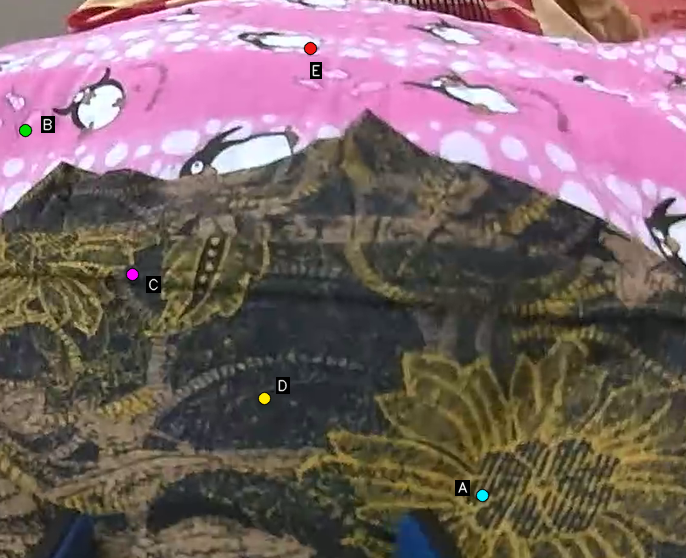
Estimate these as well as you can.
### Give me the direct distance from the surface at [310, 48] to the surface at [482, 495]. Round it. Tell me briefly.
About 10 inches apart.

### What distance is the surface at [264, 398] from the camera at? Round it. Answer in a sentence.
The surface at [264, 398] sits about 5 inches away.

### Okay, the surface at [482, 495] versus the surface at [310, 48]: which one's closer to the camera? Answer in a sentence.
The surface at [482, 495] is closest.

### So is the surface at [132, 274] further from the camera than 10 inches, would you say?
no

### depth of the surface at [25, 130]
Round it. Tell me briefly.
Estimated at 10 inches.

